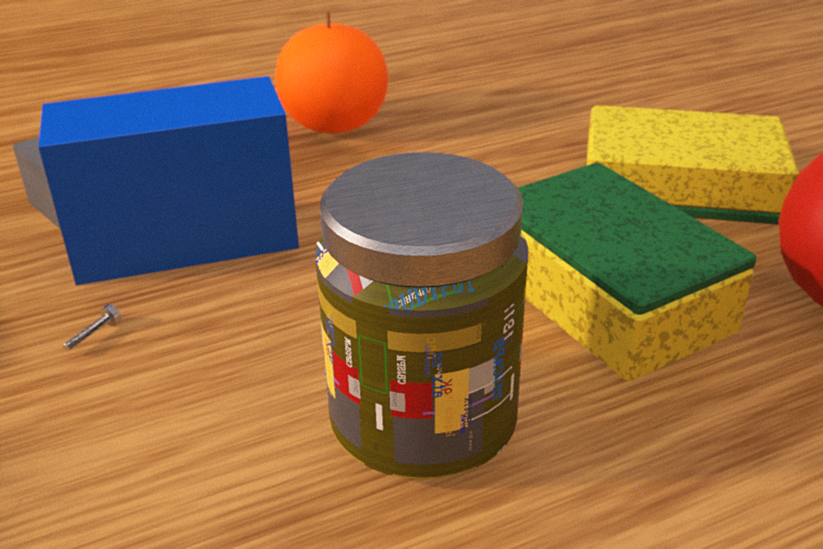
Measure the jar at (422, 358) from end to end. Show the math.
Actual size ~ 11.4 cm
Edges: (422, 152), (422, 479)
Size in the image = 479 - 152 = 327 px
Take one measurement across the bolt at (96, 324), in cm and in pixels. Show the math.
Actual size ~ 2.8 cm
Edges: (64, 349), (118, 309)
Size in the image = sqrt((118 - 64)**2 + (349 - 309)**2) = 67 px
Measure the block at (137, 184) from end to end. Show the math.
Actual size ~ 10.7 cm
Edges: (51, 195), (290, 165)
Size in the image = sqrt((290 - 51)**2 + (195 - 165)**2) = 241 px
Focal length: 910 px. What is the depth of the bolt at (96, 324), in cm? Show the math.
Distance from the camera = focal length * actual size / size in the image = 910 * 2.8 / 67 = 38.0 cm
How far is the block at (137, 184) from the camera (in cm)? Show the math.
Distance from the camera = focal length * actual size / size in the image = 910 * 10.7 / 241 = 40.4 cm
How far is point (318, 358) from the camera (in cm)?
38.4
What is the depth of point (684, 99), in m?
0.60
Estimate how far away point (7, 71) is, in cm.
65.7
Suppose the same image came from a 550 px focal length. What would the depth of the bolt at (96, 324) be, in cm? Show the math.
Distance from the camera = focal length * actual size / size in the image = 550 * 2.8 / 67 = 23.0 cm
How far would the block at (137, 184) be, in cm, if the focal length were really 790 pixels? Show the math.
Distance from the camera = focal length * actual size / size in the image = 790 * 10.7 / 241 = 35.1 cm
